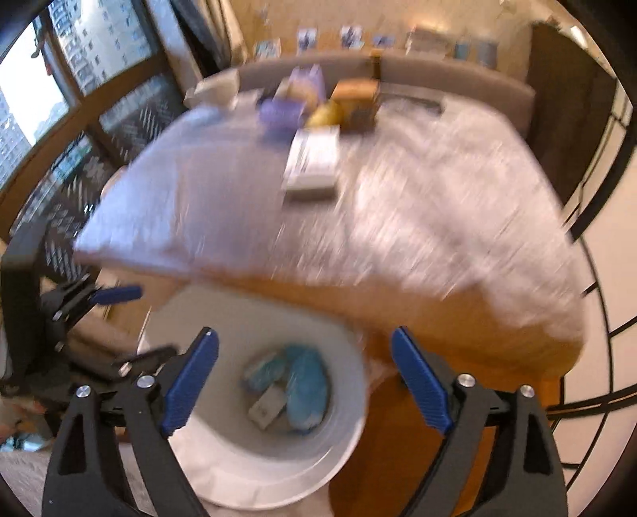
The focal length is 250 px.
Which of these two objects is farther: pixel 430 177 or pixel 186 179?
pixel 186 179

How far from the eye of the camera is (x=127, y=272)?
0.227m

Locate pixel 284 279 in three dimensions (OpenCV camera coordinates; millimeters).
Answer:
(-17, 8, 179)

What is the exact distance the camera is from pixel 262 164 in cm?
25.9

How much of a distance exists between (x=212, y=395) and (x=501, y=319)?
407 mm

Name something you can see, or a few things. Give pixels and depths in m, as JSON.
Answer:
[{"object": "brown box", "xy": [355, 100], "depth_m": 0.251}, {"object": "flat white box", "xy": [313, 163], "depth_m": 0.215}, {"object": "blue packet", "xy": [307, 387], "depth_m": 0.380}]

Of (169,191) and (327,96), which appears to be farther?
(327,96)

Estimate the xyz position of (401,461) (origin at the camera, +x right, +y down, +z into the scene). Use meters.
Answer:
(0.153, 0.311, 0.283)

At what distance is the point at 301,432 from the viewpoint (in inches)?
13.85

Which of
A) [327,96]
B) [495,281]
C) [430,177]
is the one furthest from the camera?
[327,96]

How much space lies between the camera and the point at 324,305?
0.535 feet

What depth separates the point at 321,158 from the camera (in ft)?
0.710

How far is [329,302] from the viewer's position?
0.164m

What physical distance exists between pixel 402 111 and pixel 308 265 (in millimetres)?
282

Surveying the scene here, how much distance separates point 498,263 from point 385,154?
15.8 cm

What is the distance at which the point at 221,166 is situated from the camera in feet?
0.904

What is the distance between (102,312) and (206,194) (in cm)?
95.6

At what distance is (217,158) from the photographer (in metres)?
0.287
